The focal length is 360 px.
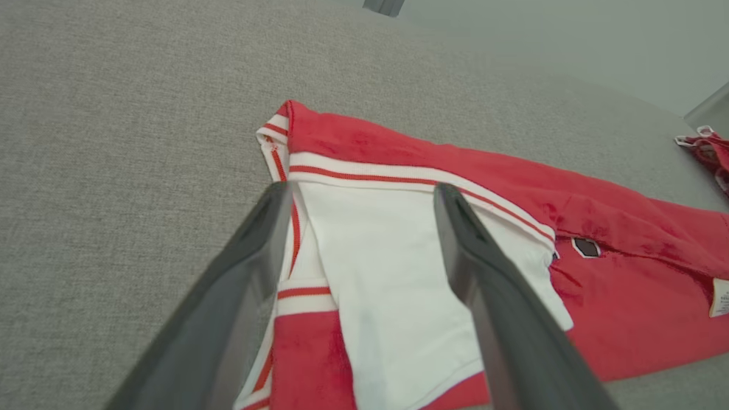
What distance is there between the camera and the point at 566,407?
59 mm

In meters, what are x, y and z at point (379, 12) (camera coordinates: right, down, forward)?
(0.031, -0.384, 0.684)

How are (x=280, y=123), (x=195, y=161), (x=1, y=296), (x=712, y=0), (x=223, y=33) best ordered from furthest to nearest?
1. (x=712, y=0)
2. (x=223, y=33)
3. (x=280, y=123)
4. (x=195, y=161)
5. (x=1, y=296)

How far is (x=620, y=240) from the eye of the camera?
0.884 ft

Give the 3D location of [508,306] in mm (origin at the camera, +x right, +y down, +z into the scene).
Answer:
(29, 20, 74)

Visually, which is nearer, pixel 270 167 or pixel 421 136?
pixel 270 167

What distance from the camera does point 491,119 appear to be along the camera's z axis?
1.058ft

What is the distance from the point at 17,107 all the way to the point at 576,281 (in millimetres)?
339

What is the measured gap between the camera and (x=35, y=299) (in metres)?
0.137

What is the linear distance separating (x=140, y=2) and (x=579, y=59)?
916 millimetres

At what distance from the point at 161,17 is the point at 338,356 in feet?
0.854

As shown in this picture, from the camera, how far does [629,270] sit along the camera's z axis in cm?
27.1

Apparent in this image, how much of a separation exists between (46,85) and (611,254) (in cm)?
38.2

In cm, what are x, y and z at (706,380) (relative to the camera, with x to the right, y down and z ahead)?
(24.5, 12.6, 26.2)

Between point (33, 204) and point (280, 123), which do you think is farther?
point (280, 123)

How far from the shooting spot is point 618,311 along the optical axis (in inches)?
9.69

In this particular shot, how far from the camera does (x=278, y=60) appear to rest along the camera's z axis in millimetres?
262

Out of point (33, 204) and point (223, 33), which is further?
point (223, 33)

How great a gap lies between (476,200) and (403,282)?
0.071 meters

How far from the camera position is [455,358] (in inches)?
7.02

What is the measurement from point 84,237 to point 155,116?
7.8cm

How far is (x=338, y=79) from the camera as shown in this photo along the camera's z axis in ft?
0.905

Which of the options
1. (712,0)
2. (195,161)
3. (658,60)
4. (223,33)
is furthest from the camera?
(658,60)
